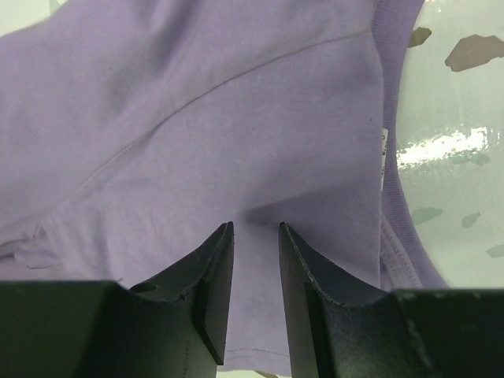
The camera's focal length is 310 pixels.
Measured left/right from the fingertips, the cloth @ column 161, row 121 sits 4.6 cm left.
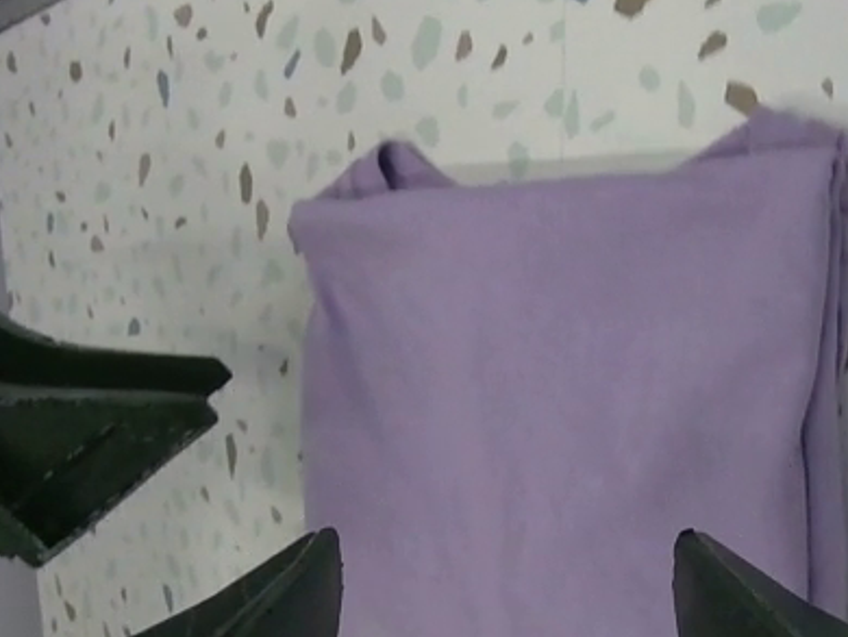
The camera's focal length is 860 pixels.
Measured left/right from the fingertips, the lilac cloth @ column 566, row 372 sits 1.9 cm right.
